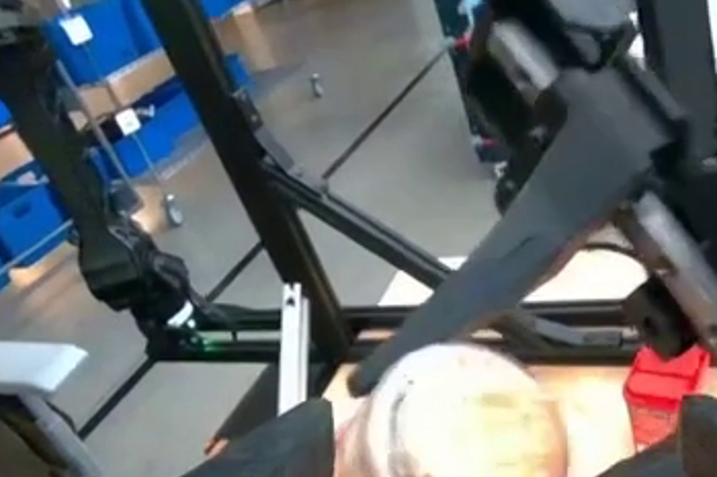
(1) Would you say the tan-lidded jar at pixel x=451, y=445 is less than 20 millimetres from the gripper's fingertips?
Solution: yes
